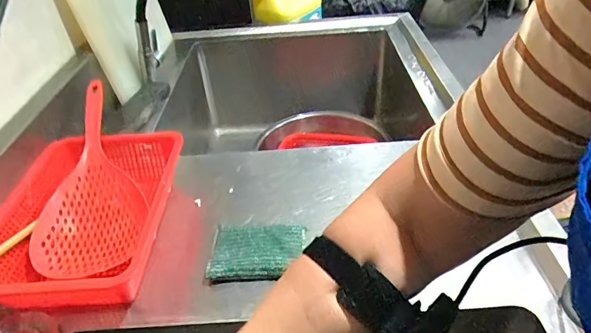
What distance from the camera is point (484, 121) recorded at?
9.85 inches

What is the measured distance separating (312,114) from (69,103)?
0.65m

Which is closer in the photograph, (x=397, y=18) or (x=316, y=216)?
(x=316, y=216)

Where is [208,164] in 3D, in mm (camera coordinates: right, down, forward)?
(-141, -3, 653)

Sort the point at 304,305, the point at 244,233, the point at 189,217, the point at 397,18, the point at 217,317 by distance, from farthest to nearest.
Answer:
the point at 397,18 > the point at 189,217 > the point at 244,233 > the point at 217,317 > the point at 304,305

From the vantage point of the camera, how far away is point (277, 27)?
1.20 m

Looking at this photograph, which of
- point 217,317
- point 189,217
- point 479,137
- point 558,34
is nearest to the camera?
point 558,34

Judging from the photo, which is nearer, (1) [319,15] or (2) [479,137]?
(2) [479,137]

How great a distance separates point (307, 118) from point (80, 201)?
722 millimetres

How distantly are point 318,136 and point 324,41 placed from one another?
0.961 feet

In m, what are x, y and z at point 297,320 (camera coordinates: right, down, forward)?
(0.001, 0.107, 0.281)

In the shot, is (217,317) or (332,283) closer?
(332,283)

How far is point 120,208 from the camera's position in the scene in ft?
1.82

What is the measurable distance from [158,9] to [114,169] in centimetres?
70.6

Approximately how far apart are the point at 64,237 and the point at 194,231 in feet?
0.54

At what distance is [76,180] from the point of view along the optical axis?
563mm

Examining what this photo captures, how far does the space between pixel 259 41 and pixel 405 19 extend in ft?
1.32

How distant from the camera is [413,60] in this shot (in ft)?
3.40

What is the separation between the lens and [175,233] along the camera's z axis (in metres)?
0.59

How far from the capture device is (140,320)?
447 millimetres

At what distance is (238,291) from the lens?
46.3 centimetres

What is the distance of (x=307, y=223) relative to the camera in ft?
1.82

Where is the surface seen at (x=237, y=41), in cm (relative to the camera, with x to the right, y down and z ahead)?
(-16.0, -34.7, 112.2)
